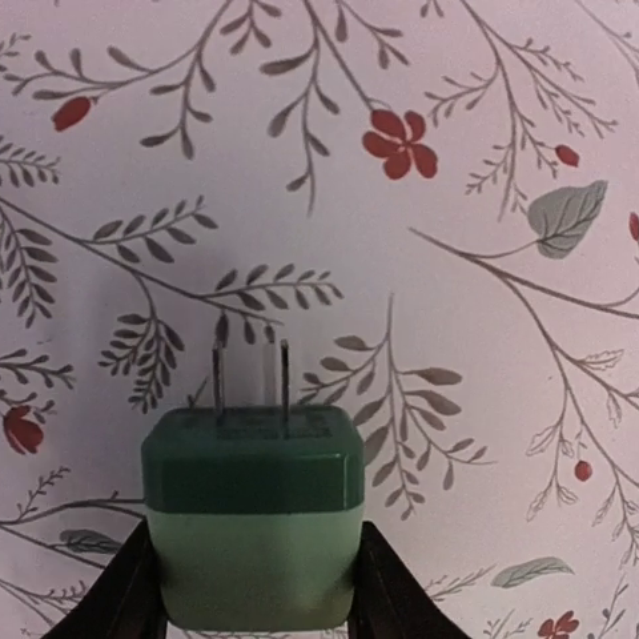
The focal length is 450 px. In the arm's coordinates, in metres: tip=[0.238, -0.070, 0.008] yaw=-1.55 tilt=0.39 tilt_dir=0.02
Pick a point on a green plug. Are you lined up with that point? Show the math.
Green plug: at (254, 489)
Spot straight below the gripper: (257, 547)
Error right in the picture ≈ -0.001 m
Error up in the picture ≈ 0.022 m
Picture right, in the arm's axes = (cos(yaw), sin(yaw)) = (cos(-1.55), sin(-1.55)) = (0.021, -1.000)
Picture up, in the arm's axes = (-sin(yaw), cos(yaw)) = (1.000, 0.021)
Move = error right · picture right + error up · picture up = -0.001 · (0.021, -1.000) + 0.022 · (1.000, 0.021) = (0.022, 0.001) m
Goal = tip + move = (0.238, -0.070) + (0.022, 0.001) = (0.260, -0.069) m
Distance to move = √(0.022² + 0.001²) = 0.022 m
Lined up (within 0.02 m)? 0.022 ≥ 0.02, so no
